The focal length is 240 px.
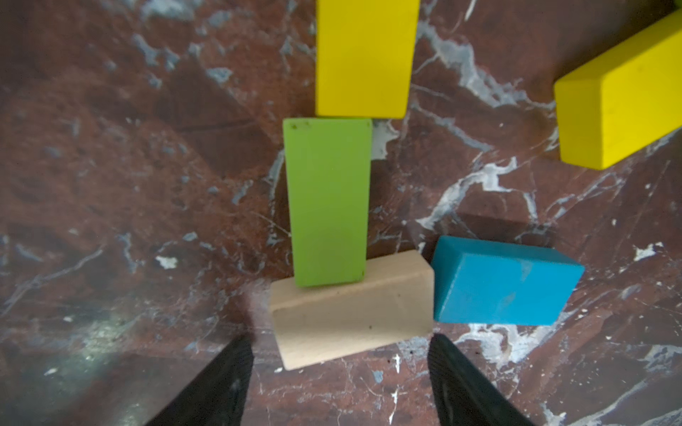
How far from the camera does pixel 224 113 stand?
0.232 feet

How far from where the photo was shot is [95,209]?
7.4 cm

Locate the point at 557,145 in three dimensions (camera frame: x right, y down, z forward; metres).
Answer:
(0.084, -0.024, 0.092)

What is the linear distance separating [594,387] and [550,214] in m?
0.145

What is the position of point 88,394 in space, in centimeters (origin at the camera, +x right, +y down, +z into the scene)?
(-10.3, 7.0, 9.8)

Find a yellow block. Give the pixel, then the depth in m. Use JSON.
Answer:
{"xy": [365, 55], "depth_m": 0.061}

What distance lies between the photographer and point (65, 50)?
2.39 inches

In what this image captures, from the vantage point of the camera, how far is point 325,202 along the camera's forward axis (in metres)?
0.072

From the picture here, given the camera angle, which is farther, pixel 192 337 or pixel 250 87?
pixel 192 337

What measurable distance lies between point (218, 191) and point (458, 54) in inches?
3.43

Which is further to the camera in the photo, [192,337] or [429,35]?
[192,337]

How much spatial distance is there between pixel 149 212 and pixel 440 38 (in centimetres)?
10.5

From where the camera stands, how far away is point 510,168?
92 millimetres

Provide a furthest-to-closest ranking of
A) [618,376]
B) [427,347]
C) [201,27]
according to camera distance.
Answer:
[618,376], [427,347], [201,27]

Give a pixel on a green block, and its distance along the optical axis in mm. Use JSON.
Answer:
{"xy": [329, 202], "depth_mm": 72}

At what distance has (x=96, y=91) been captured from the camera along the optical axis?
0.064 meters

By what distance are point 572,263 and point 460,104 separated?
7.8 centimetres

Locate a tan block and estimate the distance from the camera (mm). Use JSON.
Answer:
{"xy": [351, 310], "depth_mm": 86}

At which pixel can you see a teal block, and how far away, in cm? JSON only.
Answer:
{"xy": [505, 280], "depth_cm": 9.3}

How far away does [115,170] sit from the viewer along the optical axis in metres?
0.072

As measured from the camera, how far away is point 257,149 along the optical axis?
7.6cm
